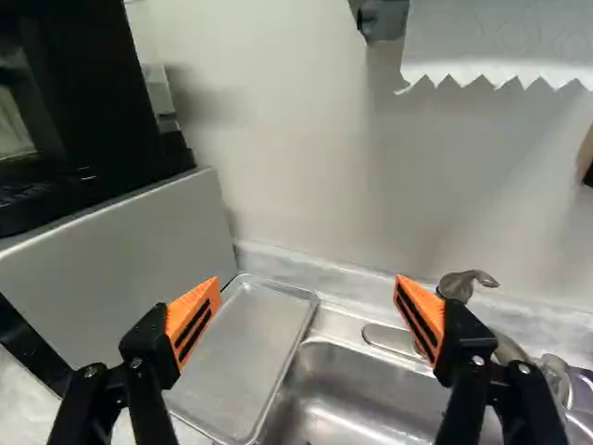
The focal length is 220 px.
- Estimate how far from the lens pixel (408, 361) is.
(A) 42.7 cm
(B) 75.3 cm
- (A)
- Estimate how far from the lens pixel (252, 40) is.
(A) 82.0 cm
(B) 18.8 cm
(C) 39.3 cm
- (C)
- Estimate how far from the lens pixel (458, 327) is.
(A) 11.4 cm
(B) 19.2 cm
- (A)
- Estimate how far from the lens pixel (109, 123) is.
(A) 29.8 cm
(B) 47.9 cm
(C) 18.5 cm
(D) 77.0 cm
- (A)
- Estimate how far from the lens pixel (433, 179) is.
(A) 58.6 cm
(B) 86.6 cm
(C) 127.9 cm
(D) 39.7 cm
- (D)
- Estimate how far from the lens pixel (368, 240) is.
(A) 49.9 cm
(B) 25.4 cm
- (A)
